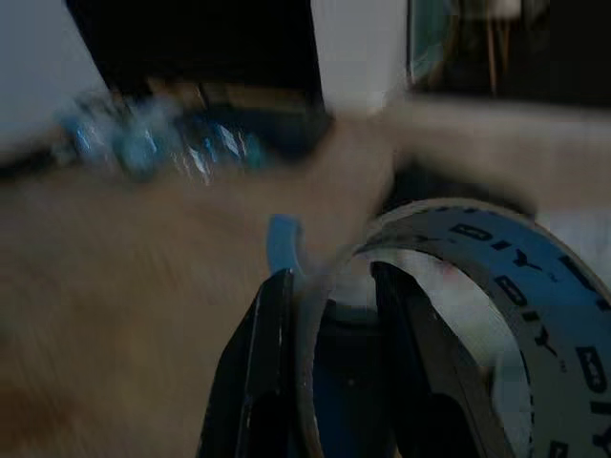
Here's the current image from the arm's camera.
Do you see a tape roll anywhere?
Yes.
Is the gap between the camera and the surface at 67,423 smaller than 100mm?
No.
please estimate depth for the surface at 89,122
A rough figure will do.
441mm.
